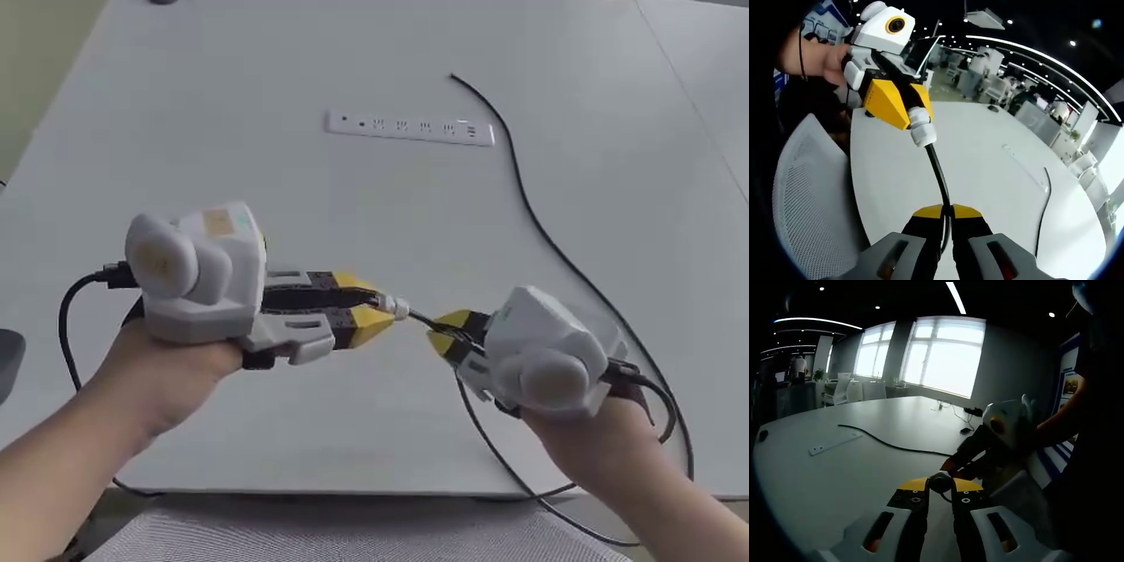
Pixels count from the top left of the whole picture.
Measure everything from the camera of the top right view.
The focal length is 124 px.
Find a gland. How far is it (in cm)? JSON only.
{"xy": [923, 129], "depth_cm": 9.0}
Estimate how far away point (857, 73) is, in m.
0.075
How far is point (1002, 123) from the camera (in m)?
0.760
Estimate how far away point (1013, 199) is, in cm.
31.2
